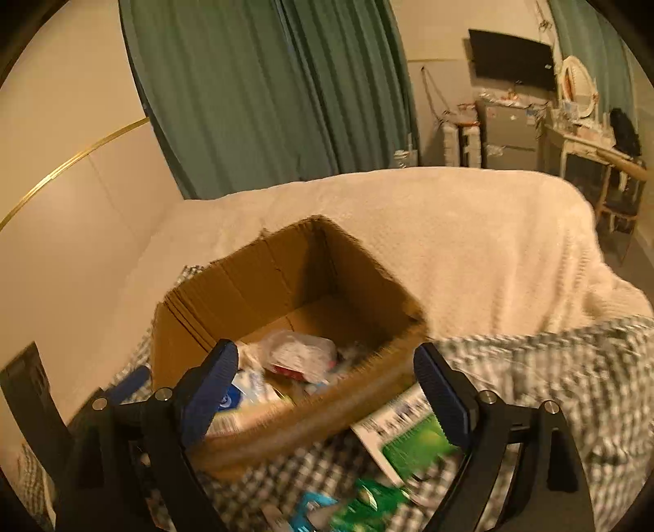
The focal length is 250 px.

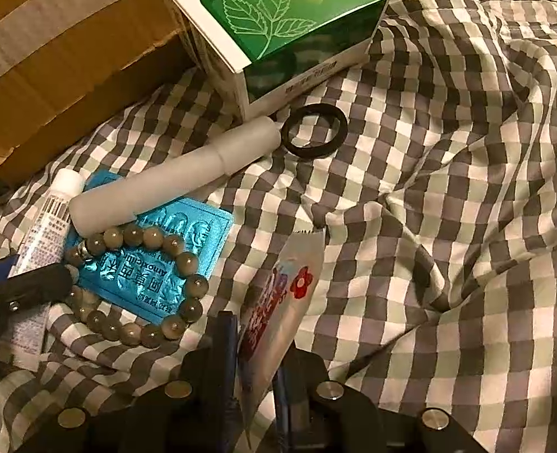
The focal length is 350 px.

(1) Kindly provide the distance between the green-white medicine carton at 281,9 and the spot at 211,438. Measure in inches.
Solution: Straight line: 6.5 in.
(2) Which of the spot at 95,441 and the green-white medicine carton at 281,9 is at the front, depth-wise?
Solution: The spot at 95,441, by the look of it.
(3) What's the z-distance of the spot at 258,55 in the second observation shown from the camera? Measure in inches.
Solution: Roughly 5.4 in from the viewpoint.
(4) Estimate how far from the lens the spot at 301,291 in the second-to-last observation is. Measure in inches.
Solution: I'd say 15.8 in.
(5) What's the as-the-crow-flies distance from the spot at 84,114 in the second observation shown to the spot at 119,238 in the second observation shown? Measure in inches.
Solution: I get 3.9 in.
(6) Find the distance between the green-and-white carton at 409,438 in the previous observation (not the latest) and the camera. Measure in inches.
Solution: Depth: 7.3 in.
